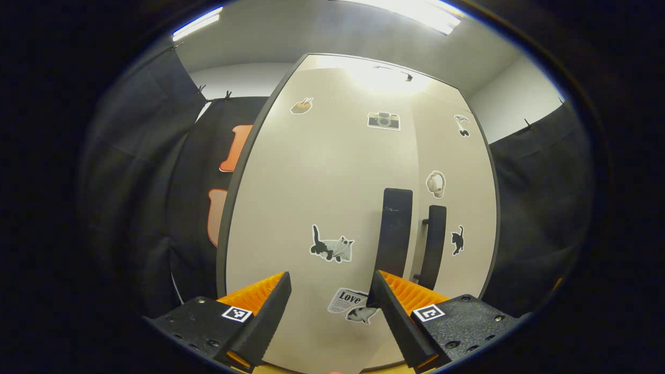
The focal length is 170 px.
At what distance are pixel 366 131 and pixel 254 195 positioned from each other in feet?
0.618

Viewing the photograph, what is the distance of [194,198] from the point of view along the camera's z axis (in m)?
0.610

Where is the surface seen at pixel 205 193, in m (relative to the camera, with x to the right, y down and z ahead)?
(-0.589, 0.033, 0.635)

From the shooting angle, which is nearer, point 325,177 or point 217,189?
point 325,177

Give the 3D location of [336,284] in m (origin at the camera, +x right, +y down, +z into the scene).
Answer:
(0.004, 0.129, 0.171)

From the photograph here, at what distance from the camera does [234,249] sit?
182 mm

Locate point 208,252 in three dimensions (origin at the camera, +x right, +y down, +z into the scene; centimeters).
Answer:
(-58.5, 34.3, 59.3)

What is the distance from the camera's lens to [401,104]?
26.4 cm

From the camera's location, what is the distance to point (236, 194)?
204 mm

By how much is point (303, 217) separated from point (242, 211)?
8.4cm

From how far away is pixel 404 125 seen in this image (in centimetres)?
24.6

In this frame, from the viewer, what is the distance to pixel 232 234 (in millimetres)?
188

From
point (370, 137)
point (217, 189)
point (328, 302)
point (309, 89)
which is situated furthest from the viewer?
point (217, 189)

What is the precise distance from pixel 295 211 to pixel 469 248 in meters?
0.277

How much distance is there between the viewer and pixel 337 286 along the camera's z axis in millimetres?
170

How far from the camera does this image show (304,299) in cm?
16.3

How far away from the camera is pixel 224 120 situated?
2.375 feet

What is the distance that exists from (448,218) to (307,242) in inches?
7.83

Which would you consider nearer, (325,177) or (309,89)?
(325,177)

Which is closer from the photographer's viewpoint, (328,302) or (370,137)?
(328,302)

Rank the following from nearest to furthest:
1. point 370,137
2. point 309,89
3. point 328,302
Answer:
1. point 328,302
2. point 370,137
3. point 309,89

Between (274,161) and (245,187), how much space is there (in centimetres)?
5.6
